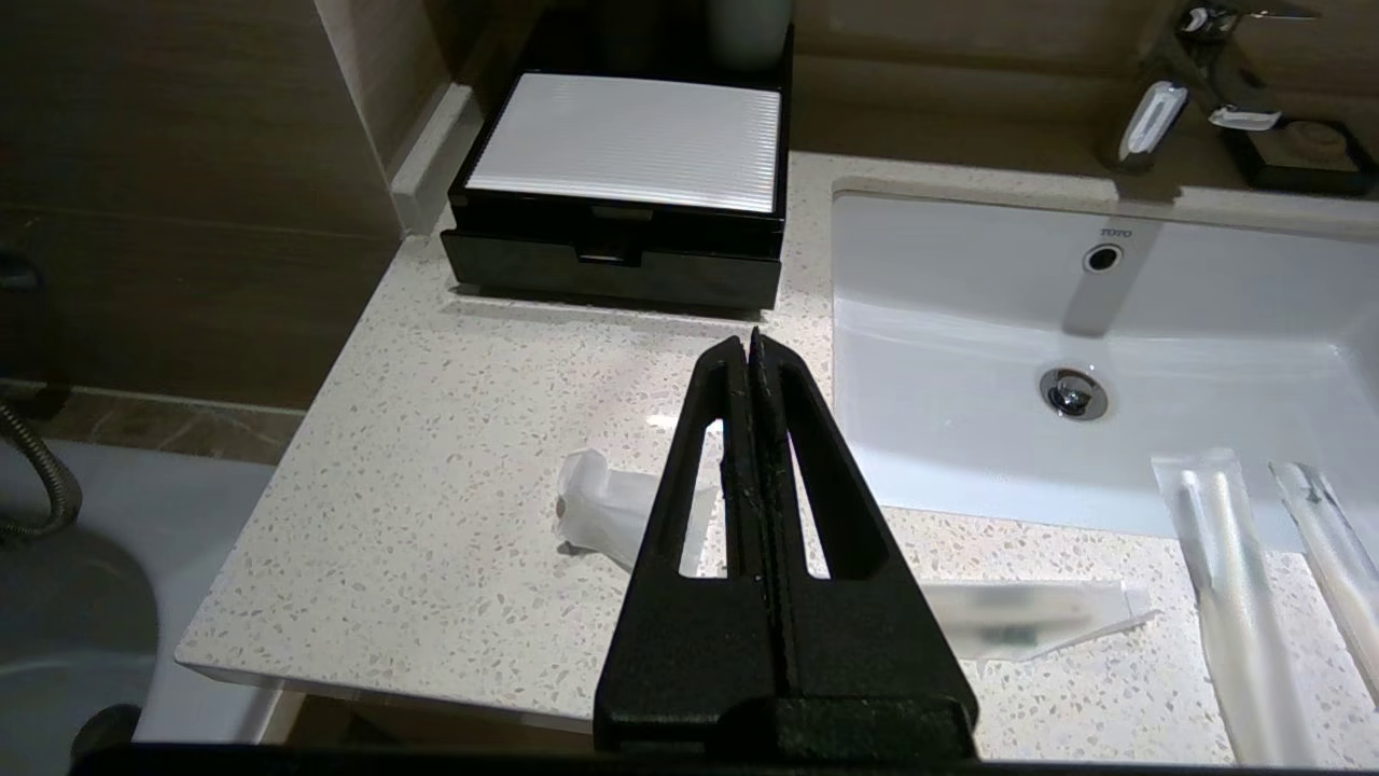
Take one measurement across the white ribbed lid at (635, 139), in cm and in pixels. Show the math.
True size ≈ 19.5 cm
Edges: (496, 128), (775, 151)
Size in the image = √((775 - 496)² + (151 - 128)²) = 280 px
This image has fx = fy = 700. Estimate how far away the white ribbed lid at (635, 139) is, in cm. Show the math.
Distance from the camera = focal length × true size / size in the image = 700 × 19.5 / 280 = 48.8 cm
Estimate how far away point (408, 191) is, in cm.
48.5
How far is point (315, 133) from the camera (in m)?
0.45
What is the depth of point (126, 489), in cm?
65.4
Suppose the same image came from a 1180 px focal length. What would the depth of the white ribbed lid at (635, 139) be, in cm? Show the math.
Distance from the camera = focal length × true size / size in the image = 1180 × 19.5 / 280 = 82.2 cm
